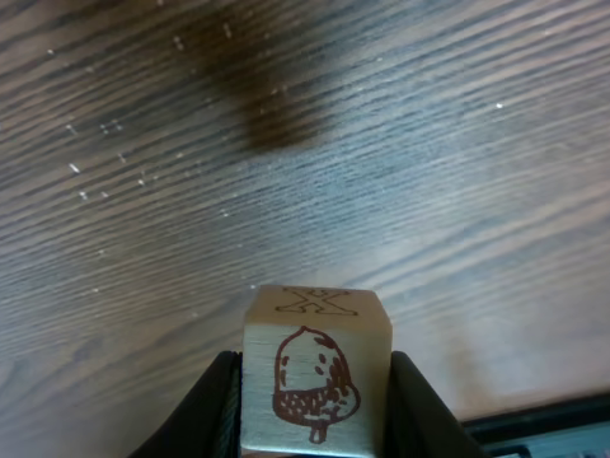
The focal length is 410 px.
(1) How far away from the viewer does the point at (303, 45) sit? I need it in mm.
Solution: About 105 millimeters.
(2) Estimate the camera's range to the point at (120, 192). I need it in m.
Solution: About 0.133 meters.
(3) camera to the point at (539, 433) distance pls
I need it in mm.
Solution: About 276 millimeters.
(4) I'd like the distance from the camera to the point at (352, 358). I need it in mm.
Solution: About 85 millimeters.
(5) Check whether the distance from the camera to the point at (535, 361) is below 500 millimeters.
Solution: Yep.
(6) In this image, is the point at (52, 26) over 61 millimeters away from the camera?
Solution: Yep.
